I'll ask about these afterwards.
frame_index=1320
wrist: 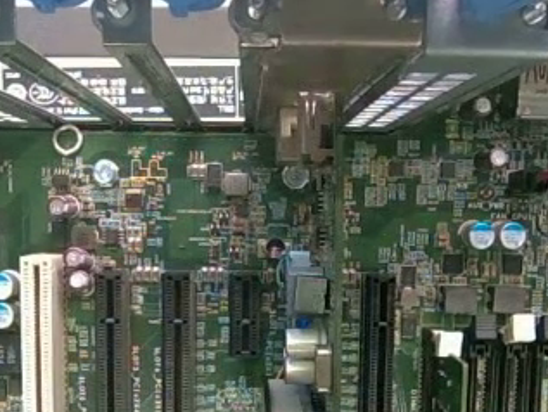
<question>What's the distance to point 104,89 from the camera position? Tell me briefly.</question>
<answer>Somewhere near 15.4 centimeters.</answer>
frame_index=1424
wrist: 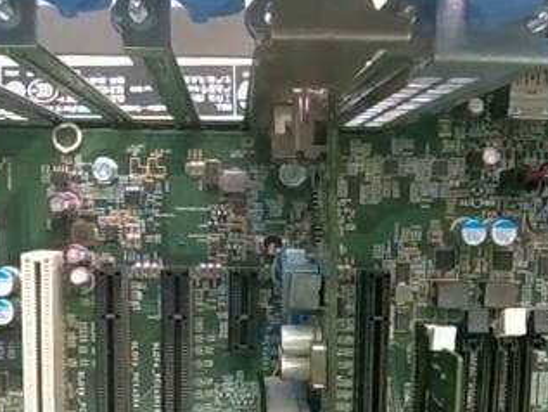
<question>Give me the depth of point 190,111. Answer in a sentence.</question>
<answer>Point 190,111 sits about 18.8 centimeters away.</answer>
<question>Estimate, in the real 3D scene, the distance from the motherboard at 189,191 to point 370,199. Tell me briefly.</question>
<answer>Just about 5.7 centimeters.</answer>
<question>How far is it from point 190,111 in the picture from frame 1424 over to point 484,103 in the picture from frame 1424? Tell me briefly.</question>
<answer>About 9.1 centimeters apart.</answer>
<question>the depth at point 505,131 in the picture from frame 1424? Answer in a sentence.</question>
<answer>It's roughly 21.8 centimeters from the lens.</answer>
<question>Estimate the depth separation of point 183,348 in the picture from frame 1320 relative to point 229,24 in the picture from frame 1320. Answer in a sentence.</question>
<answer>The gap is 10.4 centimeters.</answer>
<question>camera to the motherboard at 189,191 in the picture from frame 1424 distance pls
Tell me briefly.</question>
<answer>Close to 21.3 centimeters.</answer>
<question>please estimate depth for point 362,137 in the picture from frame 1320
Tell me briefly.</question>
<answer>Looks like 21.2 centimeters.</answer>
